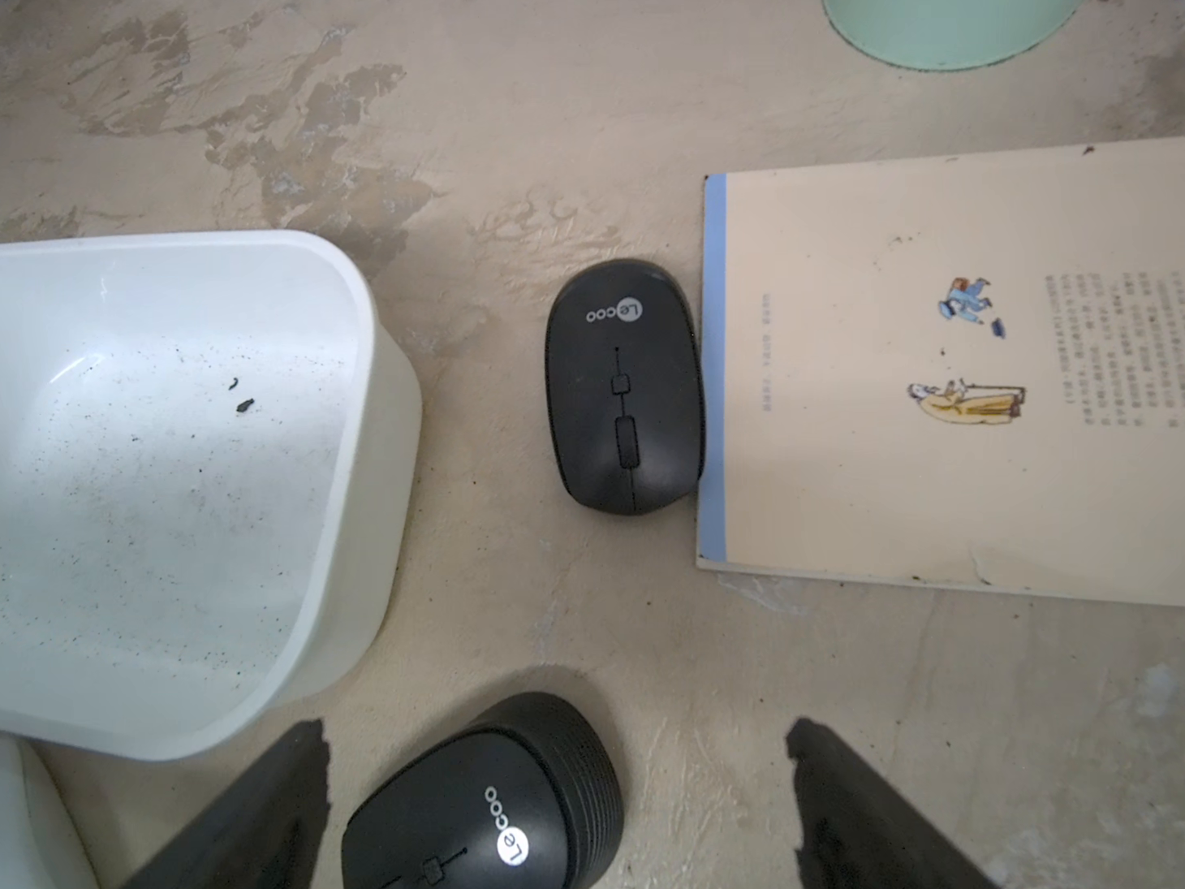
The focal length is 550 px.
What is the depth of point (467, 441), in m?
0.238
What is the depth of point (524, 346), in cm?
24.5
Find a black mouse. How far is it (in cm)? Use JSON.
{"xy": [624, 377], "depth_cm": 19.8}
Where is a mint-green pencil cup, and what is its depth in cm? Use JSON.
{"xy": [932, 18], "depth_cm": 22.3}
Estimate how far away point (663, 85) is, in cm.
26.9
